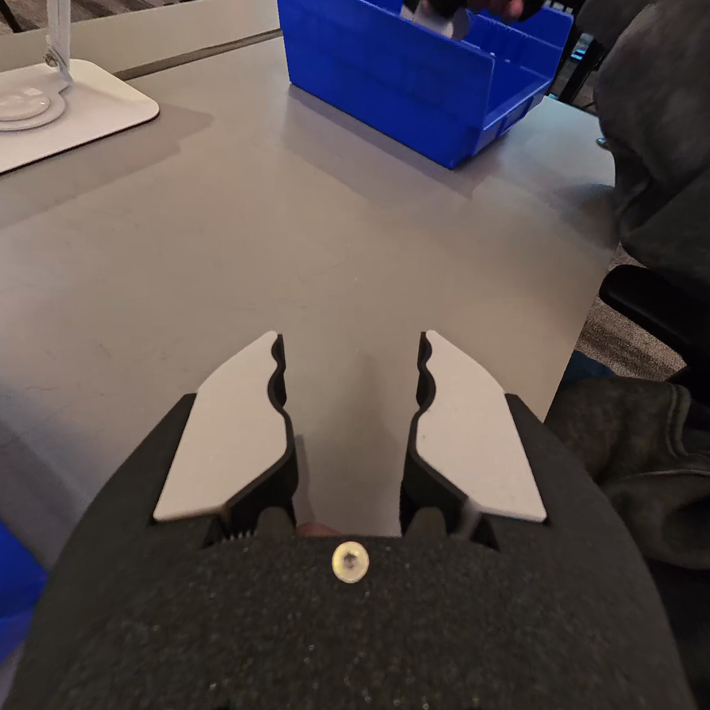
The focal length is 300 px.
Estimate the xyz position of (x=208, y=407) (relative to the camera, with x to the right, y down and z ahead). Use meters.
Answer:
(-0.042, 0.015, 0.085)

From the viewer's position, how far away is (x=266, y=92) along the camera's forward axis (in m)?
0.387

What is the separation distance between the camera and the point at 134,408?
0.184 m

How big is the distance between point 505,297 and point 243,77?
0.448 m

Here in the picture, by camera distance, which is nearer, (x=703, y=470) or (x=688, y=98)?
(x=703, y=470)

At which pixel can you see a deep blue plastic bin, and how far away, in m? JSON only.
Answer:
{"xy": [403, 80], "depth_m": 0.311}

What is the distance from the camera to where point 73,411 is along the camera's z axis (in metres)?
0.180

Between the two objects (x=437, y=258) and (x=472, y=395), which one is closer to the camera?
(x=472, y=395)

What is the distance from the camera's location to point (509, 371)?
229 mm

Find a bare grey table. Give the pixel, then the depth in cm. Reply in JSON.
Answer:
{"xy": [269, 238], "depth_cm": 26.6}

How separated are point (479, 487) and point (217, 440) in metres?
0.063

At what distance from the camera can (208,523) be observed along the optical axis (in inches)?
2.30

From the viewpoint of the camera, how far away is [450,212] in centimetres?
31.3

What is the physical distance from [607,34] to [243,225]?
36.8 cm

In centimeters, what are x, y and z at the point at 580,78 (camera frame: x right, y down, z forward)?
(141.3, -173.8, 187.0)

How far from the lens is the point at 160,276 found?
0.765 ft

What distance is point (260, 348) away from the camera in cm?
11.1

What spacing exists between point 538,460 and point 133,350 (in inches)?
9.30

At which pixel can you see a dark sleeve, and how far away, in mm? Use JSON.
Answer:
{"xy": [661, 134], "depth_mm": 256}

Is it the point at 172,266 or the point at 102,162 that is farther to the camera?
the point at 102,162
